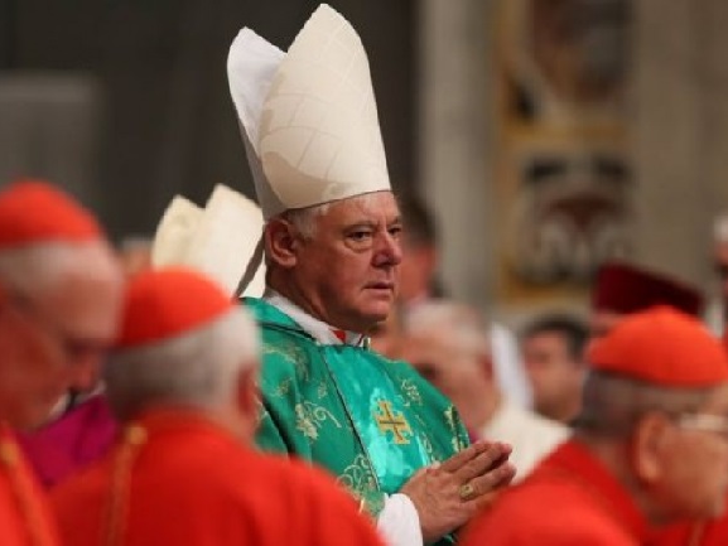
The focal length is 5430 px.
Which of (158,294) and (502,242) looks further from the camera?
(502,242)

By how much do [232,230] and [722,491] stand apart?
2556 mm

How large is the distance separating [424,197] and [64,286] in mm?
18924

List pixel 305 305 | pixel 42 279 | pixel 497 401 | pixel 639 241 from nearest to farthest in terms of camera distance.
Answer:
pixel 42 279 → pixel 305 305 → pixel 497 401 → pixel 639 241

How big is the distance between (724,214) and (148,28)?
313 centimetres

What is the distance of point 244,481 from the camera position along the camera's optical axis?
7.84m

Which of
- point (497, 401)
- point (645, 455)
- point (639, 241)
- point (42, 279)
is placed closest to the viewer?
point (42, 279)

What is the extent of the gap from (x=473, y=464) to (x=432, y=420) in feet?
3.01

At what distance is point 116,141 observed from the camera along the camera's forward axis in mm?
26373

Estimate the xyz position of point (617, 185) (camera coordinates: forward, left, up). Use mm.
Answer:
(26392, -1232, 423)

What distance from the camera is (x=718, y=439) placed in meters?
9.31

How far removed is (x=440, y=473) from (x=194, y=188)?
16.2 meters

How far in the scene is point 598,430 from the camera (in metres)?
9.23

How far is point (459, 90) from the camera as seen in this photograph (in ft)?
86.6

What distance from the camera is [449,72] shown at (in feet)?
86.9

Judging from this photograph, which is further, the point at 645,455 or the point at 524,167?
the point at 524,167

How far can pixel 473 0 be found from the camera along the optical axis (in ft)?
86.6

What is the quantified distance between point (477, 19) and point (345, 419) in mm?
15649

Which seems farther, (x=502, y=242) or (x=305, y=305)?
(x=502, y=242)

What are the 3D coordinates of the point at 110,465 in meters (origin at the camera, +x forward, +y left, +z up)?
(7.96, 0.37, -0.28)

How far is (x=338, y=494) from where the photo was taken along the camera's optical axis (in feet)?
26.6

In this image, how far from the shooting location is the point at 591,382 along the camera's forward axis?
941cm

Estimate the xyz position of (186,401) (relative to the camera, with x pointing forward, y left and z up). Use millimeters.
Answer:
(7914, 259, -187)
